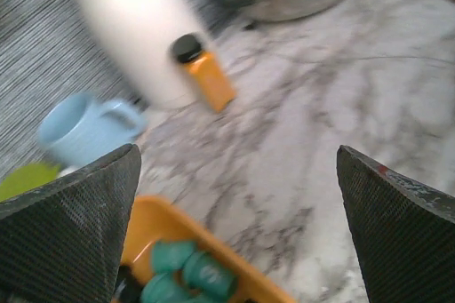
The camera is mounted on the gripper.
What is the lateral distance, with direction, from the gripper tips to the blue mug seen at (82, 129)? Left: 191 mm.
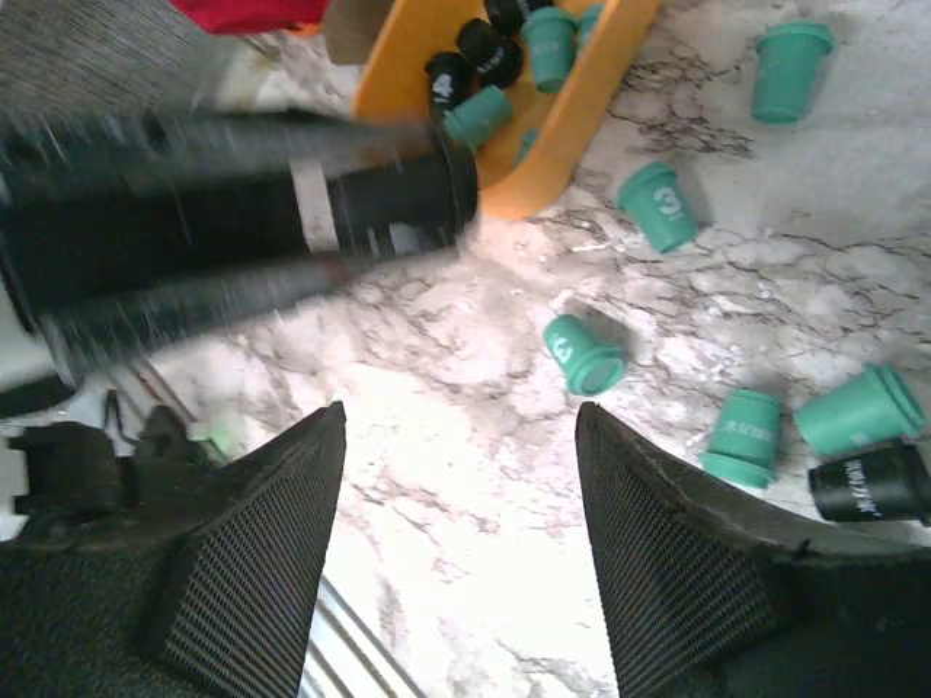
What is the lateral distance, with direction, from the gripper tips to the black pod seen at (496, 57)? Right: 24 mm.
